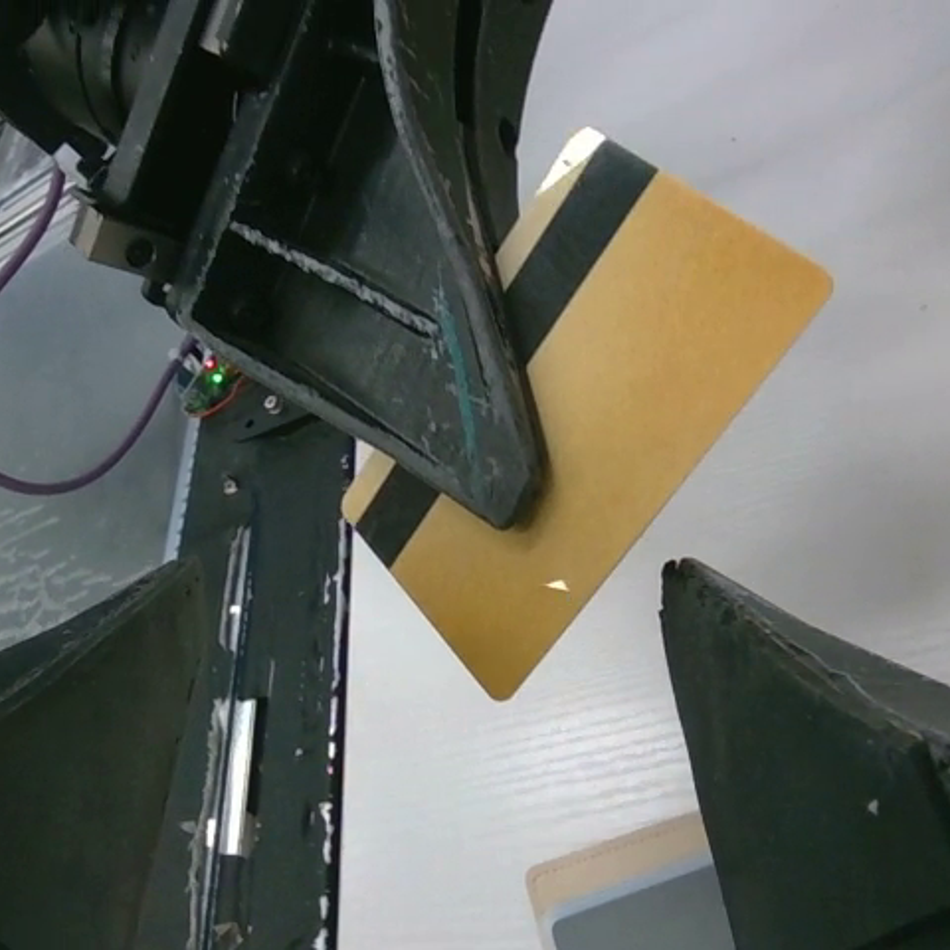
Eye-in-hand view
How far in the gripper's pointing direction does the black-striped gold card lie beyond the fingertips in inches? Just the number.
0.8
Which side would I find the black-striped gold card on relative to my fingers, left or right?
right
